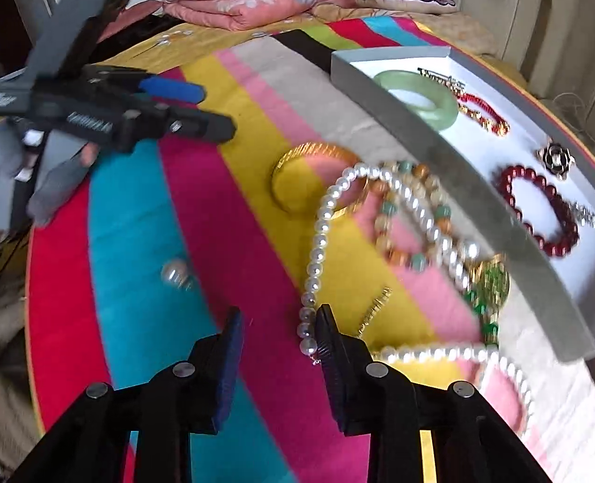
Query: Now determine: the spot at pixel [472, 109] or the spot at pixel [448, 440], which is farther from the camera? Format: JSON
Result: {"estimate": "spot at pixel [472, 109]"}
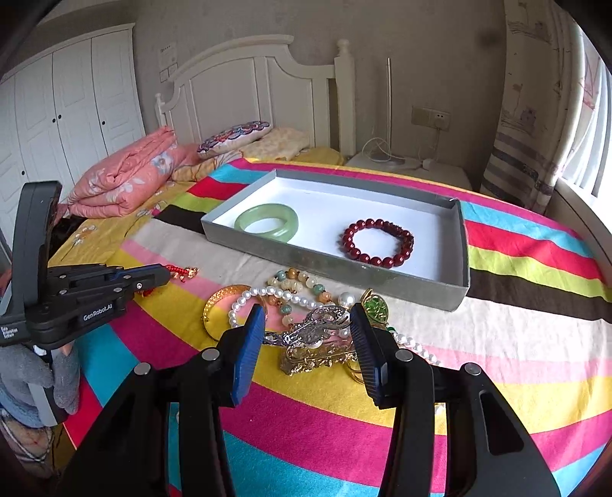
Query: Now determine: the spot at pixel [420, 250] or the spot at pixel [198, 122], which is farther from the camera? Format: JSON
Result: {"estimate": "spot at pixel [198, 122]"}
